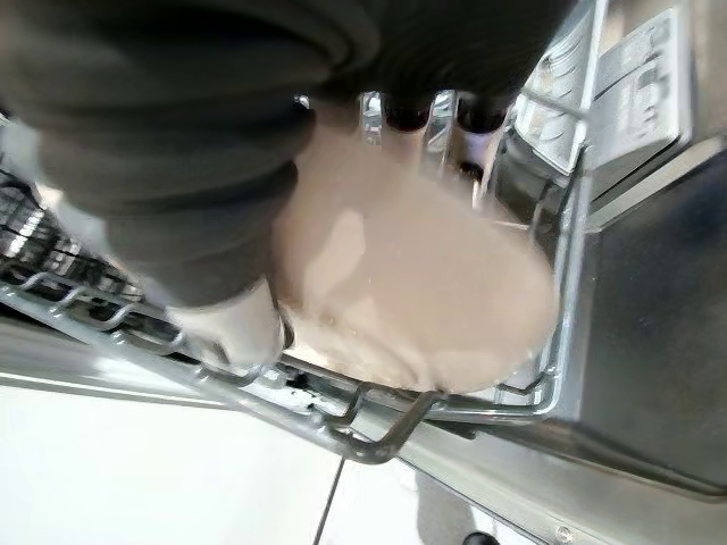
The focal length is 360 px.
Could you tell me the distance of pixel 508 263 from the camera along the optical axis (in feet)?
0.349

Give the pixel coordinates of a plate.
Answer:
(409,295)

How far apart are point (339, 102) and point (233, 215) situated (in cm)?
3.8

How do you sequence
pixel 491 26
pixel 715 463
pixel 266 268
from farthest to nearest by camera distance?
pixel 715 463
pixel 266 268
pixel 491 26

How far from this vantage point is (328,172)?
88 mm

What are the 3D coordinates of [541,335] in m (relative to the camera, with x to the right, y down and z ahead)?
(0.064, 0.015, 0.119)

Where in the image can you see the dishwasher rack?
(375,427)

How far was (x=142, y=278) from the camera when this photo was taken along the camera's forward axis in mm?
77

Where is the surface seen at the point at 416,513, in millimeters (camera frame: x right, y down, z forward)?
(139, 446, 714)

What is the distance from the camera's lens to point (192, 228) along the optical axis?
0.065 meters

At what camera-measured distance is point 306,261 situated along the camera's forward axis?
99 mm

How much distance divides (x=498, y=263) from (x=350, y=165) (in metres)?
0.052

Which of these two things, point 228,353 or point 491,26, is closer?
point 491,26

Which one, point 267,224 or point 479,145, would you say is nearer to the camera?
point 267,224

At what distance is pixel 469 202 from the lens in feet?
0.319

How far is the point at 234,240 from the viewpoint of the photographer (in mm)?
71

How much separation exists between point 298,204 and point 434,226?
0.122ft

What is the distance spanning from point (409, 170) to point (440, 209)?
0.014 meters

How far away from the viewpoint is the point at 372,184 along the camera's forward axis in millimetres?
91
